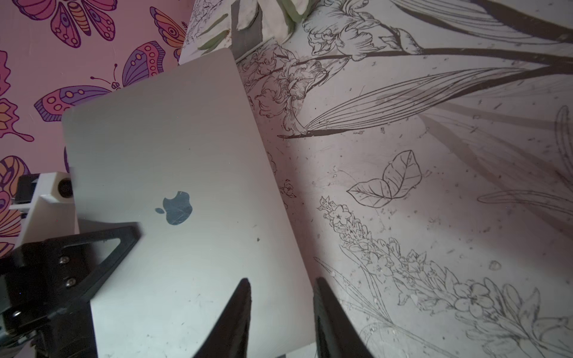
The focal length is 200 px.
fingertips to the silver laptop at pixel (170,168) = 7.3 in.
